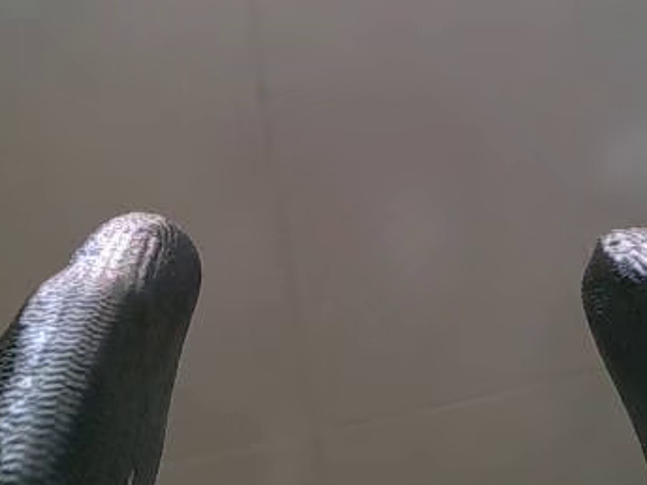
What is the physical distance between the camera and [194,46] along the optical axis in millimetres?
324

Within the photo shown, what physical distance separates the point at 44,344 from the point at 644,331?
6.4 centimetres

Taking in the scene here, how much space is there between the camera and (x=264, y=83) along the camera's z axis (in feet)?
1.096

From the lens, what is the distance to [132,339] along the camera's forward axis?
0.260ft

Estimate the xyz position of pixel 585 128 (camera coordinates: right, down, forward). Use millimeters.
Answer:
(127, -55, 364)

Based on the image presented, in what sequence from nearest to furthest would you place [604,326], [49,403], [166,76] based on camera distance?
[49,403] < [604,326] < [166,76]

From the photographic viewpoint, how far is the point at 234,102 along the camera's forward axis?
33.5 centimetres

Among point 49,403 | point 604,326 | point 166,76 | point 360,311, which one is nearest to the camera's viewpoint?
point 49,403

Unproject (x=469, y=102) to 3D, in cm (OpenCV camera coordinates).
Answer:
(6.8, -6.5, 35.1)

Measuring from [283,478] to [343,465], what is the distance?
0.032m

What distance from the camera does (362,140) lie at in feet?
1.146

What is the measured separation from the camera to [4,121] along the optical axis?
324 mm

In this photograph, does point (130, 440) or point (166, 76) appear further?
point (166, 76)

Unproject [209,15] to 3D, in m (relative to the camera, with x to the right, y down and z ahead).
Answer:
(-0.049, -0.097, 0.321)

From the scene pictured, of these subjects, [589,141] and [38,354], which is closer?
[38,354]

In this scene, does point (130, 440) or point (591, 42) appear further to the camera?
point (591, 42)

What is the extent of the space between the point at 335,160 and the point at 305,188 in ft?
0.062

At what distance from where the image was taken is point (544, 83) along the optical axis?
1.159ft

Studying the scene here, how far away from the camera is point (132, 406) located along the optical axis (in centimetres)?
7.9

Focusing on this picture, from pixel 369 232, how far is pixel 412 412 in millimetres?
103

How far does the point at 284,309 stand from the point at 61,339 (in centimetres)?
30.1

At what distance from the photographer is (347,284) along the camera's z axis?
0.373 metres

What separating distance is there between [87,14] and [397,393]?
23.5cm
